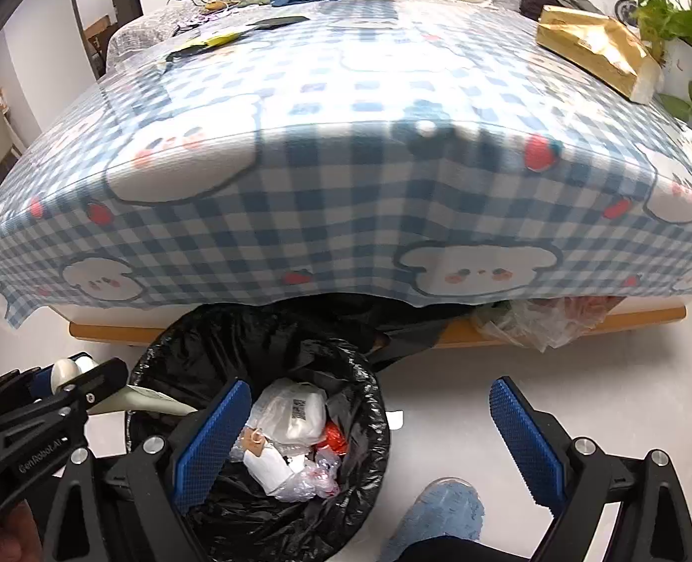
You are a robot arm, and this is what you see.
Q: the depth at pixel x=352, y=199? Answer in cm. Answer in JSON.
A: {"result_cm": 15.8}
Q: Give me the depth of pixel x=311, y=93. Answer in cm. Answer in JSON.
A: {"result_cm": 14.2}
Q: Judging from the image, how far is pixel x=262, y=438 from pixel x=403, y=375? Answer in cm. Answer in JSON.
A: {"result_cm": 26.2}
